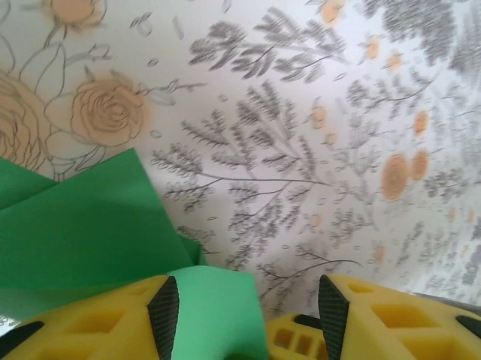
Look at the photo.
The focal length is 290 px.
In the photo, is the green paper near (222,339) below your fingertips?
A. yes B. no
A
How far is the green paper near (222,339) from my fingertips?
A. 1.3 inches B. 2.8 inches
B
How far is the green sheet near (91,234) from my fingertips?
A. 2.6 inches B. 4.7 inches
A
